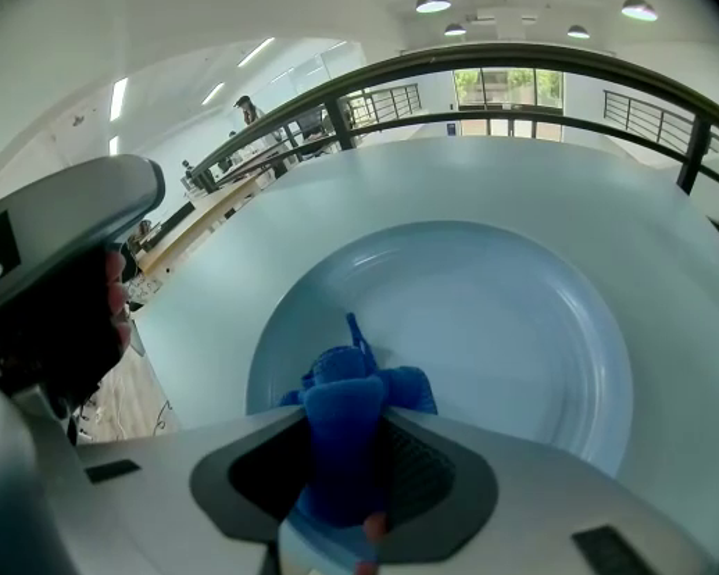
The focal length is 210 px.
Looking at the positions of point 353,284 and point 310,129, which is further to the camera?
point 310,129

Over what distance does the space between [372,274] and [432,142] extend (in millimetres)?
536

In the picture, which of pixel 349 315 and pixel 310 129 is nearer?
pixel 349 315

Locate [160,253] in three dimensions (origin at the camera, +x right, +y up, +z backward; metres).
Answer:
(-0.931, 0.177, -0.731)

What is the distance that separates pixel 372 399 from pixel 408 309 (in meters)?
0.102

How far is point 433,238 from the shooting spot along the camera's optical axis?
0.640 feet

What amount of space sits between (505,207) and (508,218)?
28mm

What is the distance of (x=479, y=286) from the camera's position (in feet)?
0.548

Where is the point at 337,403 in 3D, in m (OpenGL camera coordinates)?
(-0.009, -0.050, -0.081)

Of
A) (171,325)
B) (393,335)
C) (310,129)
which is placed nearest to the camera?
(393,335)

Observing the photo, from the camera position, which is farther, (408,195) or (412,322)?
(408,195)

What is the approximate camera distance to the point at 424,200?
0.981 ft

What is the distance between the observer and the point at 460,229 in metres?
0.183

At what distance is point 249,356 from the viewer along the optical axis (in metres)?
0.188

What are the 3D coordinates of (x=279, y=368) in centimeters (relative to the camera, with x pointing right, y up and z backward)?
(-6.4, -6.5, -15.2)

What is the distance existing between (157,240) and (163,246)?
0.341 metres

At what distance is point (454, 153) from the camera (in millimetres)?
414

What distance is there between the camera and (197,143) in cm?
395.2

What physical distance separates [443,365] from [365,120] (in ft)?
18.132

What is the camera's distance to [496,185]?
284 mm

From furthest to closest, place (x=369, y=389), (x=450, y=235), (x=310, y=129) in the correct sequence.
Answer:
(x=310, y=129)
(x=450, y=235)
(x=369, y=389)

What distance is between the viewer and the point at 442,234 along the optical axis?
192mm

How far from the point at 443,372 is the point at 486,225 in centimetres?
13.2
